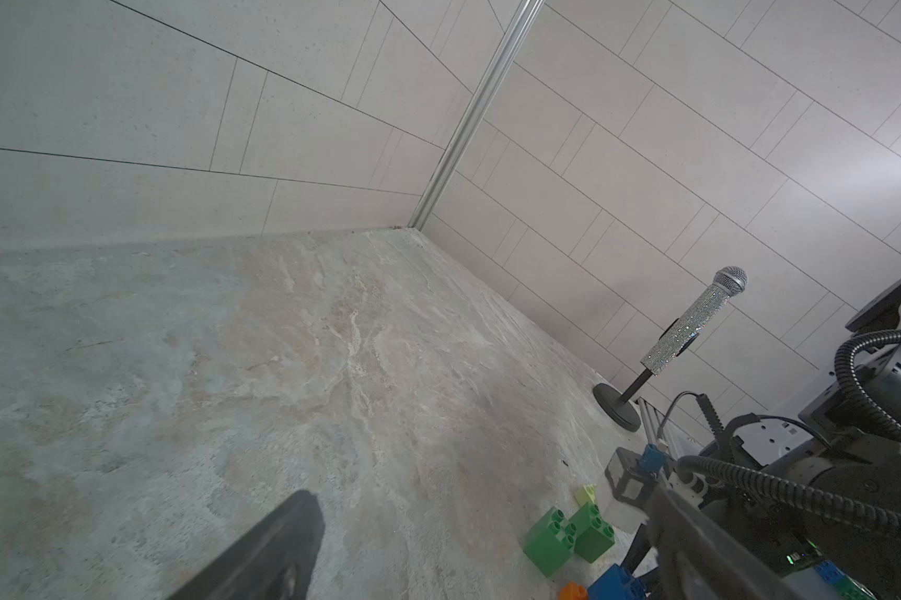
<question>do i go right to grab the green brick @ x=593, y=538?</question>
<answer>yes</answer>
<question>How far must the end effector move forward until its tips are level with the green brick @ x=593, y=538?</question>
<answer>0.149 m ahead.</answer>
